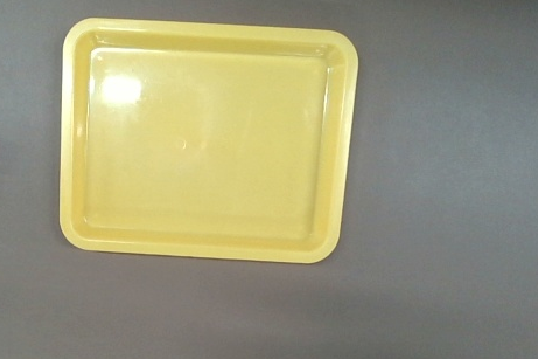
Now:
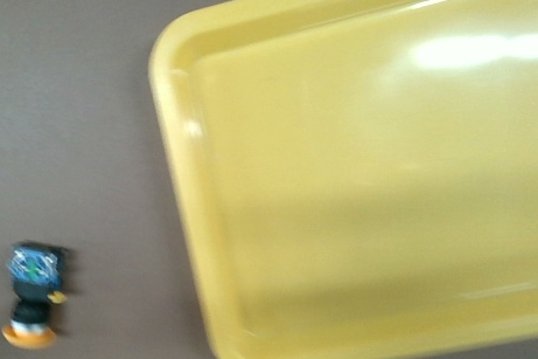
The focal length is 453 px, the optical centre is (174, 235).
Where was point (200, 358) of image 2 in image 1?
[53, 232]
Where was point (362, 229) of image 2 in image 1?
[168, 176]
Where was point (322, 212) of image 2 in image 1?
[147, 159]
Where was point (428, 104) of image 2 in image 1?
[220, 113]
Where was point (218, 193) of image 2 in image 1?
[89, 130]
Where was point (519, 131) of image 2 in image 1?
[266, 143]
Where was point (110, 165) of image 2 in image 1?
[28, 95]
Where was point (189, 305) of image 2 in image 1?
[55, 196]
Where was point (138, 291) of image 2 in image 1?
[25, 179]
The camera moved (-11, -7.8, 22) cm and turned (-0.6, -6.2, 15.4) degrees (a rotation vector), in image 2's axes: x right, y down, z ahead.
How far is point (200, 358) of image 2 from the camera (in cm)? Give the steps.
Same point in image 1: (53, 232)
Lens distortion: small
Corrected for the turn = (53, 232) rotated by (0.6, 6.2, -15.4) degrees = (107, 252)
Disparity in y = 252 − 358 = -106 px
Pixels from centre = 252 − 235 = 17 px
Depth = (focal length × move down − pixels from centre × move ahead) / disparity = (453 × (-7.8) − 17 × 22) / (-106) = (-3533.4 − 374) / (-106) = -3907.4 / (-106) = 36.9 cm
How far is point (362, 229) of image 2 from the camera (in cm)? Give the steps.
Same point in image 1: (168, 176)
Lens distortion: small
Corrected for the turn = (168, 176) rotated by (0.6, 6.2, -15.4) degrees = (200, 168)
Disparity in x = 200 − 362 = -162 px
Pixels from centre = 200 − 174 = 26 px
Depth = (focal length × move right − pixels from centre × move ahead) / disparity = (453 × (-11) − 26 × 22) / (-162) = (-4983 − 572) / (-162) = -5555 / (-162) = 34.3 cm
